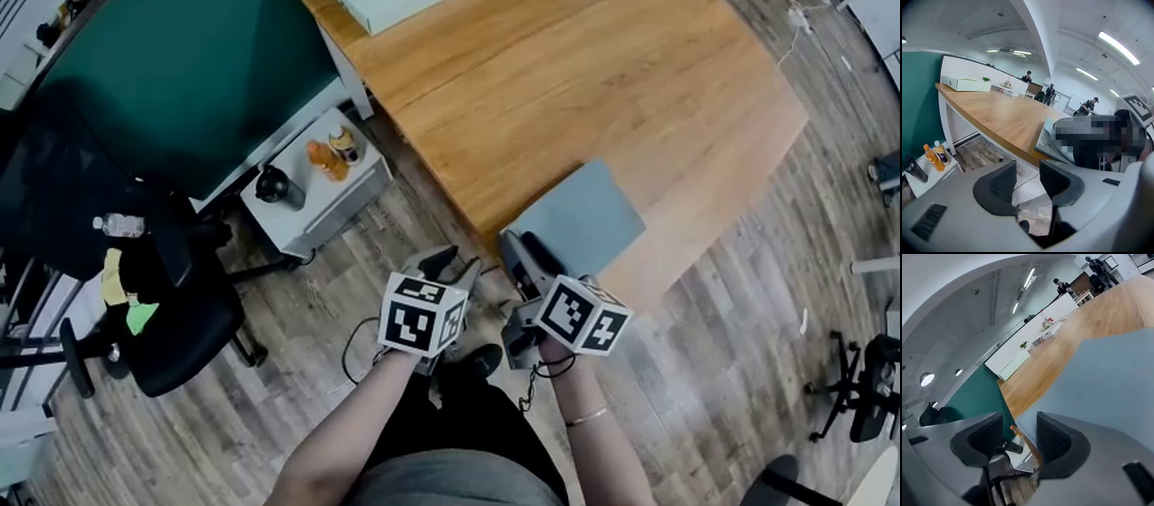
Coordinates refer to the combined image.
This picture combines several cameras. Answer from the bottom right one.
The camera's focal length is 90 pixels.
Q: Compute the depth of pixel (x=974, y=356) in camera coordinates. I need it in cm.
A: Around 430.4 cm.
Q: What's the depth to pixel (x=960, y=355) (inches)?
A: Around 159.4 in.
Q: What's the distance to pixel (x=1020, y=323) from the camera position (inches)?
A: Around 192.2 in.
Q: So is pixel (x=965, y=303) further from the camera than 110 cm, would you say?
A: Yes.
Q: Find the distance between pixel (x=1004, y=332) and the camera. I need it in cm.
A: Around 464.5 cm.
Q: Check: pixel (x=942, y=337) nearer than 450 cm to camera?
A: Yes.
